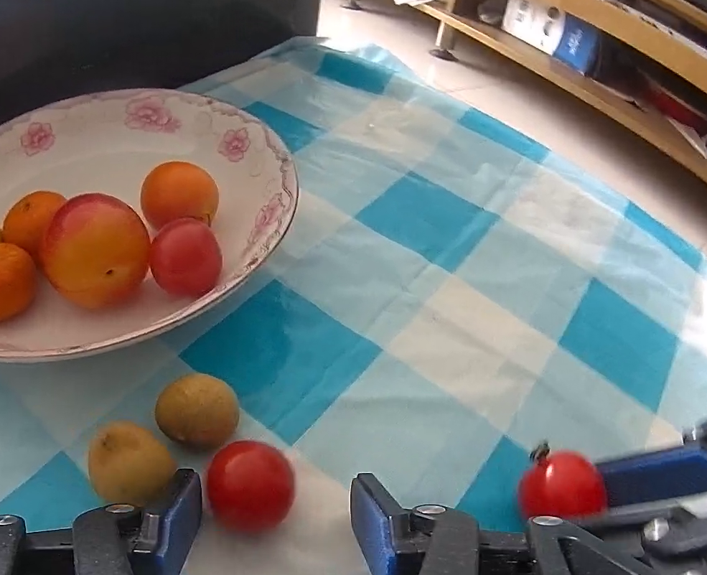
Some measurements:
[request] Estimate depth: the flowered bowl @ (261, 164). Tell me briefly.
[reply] The flowered bowl @ (261, 164) sits about 23.7 centimetres away.
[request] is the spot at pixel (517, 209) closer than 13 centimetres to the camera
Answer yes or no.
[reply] No.
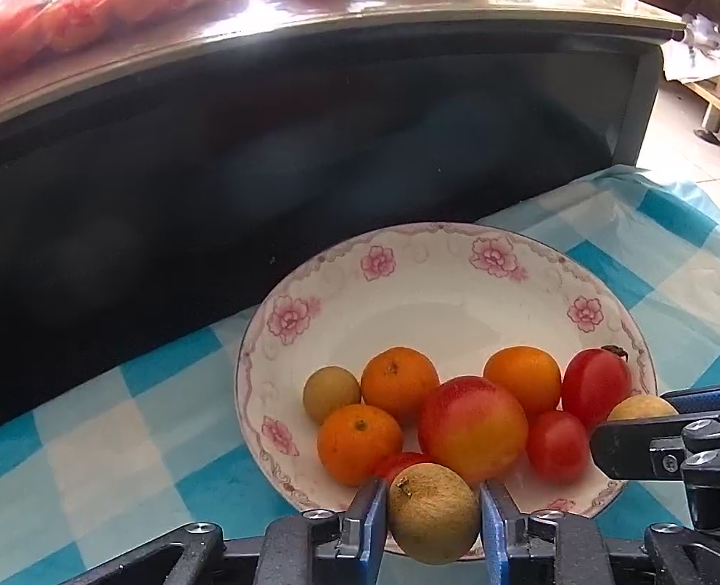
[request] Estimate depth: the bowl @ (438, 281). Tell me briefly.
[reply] The bowl @ (438, 281) sits about 28.5 centimetres away.
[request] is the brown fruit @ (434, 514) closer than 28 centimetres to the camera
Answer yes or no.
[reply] Yes.
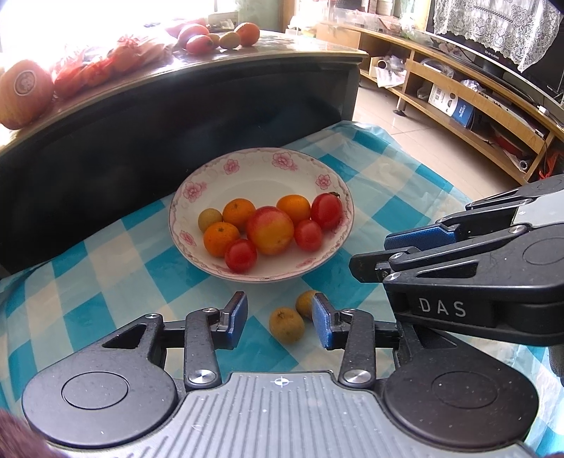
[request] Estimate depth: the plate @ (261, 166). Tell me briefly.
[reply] The plate @ (261, 166) sits about 30.9 centimetres away.
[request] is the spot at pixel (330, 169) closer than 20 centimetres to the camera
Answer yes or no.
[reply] No.
